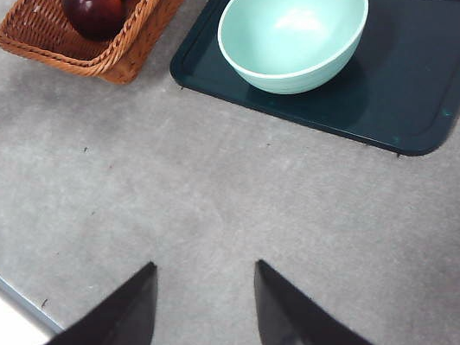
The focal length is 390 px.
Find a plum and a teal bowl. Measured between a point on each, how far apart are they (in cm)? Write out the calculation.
Plum: pixel (94, 6), depth: about 41.5 cm
Teal bowl: pixel (294, 28), depth: about 37.0 cm
Difference in the image plane: about 20.5 cm
Depth difference = 41.5 - 37.0 = 4.5 cm
Straight-line distance = sqrt(difference in the image plane^2 + depth difference^2) = sqrt(20.5^2 + 4.5^2) = 21.0 cm
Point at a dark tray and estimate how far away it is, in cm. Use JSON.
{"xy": [413, 104], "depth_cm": 31.1}
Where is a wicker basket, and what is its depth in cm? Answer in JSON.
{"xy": [51, 37], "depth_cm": 48.6}
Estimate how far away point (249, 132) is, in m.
0.36
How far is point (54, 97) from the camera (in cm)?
46.6
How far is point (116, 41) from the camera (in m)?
0.37
